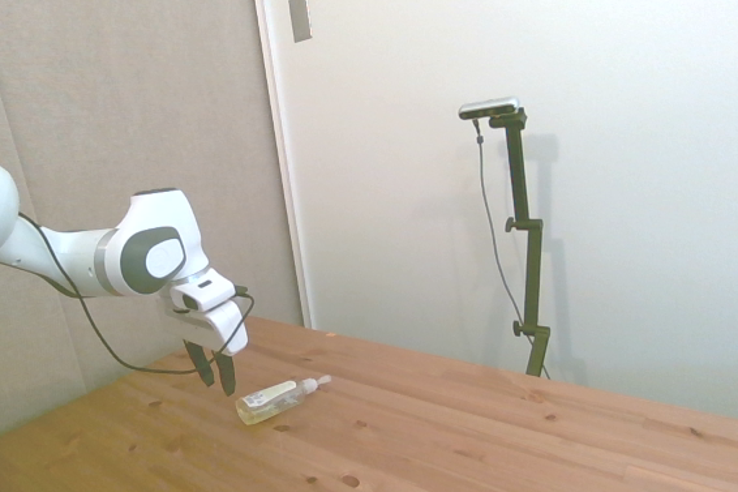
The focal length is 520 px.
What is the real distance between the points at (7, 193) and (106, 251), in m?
0.169
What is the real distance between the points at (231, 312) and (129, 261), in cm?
16.9
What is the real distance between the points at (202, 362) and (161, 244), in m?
0.264
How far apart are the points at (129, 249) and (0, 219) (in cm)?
17.0
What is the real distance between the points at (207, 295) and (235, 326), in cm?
6.2
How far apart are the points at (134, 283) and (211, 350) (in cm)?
19.9
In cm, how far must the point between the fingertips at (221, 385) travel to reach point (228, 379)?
4.0
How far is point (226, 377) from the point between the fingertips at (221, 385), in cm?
4.5
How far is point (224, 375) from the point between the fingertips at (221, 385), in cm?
5.0
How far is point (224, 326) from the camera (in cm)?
75.2
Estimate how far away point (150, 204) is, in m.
0.718
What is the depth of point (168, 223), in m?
0.727
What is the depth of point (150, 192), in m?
0.728
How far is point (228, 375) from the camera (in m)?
0.842
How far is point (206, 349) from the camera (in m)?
0.873
